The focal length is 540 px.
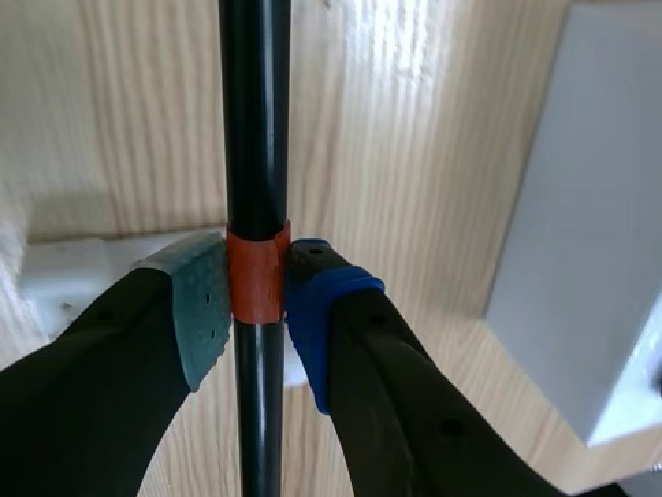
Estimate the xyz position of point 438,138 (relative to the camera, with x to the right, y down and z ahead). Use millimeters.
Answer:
(41, -42, 205)

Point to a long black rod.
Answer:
[255,121]

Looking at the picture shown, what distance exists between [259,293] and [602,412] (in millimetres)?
164

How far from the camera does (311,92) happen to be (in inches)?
7.01

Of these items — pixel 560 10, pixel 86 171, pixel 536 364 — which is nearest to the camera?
pixel 86 171

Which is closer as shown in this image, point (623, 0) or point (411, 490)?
point (411, 490)

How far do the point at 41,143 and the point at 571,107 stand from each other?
0.18 m

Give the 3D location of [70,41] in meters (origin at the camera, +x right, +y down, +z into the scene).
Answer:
(-0.073, -0.058, 0.145)

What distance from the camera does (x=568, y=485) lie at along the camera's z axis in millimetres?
465

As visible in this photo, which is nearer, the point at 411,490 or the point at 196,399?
the point at 411,490

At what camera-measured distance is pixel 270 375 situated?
12.3 cm

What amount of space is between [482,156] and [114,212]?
0.14 m

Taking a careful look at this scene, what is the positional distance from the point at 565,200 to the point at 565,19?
0.07m

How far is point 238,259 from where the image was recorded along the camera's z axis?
10.4cm

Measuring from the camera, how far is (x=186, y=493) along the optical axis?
0.965 ft

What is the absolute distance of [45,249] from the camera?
0.567 feet

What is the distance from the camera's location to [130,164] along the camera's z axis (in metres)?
0.17

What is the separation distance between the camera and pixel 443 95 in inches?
7.67
